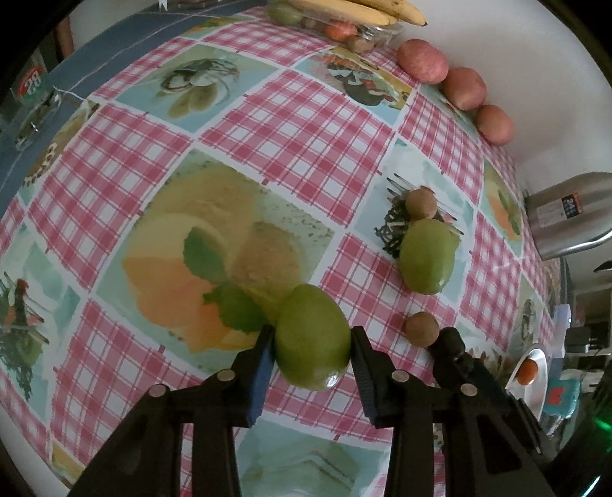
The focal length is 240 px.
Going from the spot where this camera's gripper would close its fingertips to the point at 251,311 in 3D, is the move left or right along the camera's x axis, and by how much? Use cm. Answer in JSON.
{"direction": "left", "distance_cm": 3.2}

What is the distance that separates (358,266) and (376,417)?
0.10 metres

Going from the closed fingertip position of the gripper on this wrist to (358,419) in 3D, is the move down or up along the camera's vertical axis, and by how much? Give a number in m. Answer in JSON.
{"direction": "down", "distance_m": 0.067}

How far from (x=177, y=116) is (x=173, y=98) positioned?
0.088ft

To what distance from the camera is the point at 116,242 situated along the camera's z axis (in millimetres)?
108

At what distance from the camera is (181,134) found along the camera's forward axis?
12.9 centimetres

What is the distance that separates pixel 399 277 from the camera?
159mm

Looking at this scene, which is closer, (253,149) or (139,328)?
(139,328)

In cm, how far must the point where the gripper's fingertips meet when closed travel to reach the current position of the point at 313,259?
4.3

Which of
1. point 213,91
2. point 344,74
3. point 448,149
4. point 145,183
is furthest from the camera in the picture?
point 448,149

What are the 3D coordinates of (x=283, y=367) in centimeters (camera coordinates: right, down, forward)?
(-1.2, 4.5, 10.2)

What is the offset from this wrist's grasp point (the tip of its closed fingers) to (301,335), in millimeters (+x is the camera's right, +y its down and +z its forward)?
(-3, -6, -32)

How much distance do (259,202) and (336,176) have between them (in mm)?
58

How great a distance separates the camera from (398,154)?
0.18 meters

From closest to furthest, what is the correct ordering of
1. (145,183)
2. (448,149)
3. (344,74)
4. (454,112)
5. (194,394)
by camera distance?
(194,394)
(145,183)
(344,74)
(448,149)
(454,112)

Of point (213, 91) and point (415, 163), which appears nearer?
point (213, 91)

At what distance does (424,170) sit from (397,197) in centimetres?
5.4

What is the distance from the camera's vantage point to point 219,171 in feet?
0.44

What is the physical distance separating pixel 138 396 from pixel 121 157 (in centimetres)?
16.0

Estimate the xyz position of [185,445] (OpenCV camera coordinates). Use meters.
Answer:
(-0.075, 0.106, 0.096)

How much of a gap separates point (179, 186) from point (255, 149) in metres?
0.06

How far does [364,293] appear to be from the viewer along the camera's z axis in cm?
14.9

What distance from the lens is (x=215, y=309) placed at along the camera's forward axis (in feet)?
0.40

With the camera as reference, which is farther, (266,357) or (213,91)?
(213,91)

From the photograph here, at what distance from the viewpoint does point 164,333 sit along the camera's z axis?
0.11 meters

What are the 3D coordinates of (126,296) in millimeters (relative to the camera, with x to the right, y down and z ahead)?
(-107, 16, 106)

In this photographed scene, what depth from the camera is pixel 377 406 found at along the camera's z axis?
0.211ft
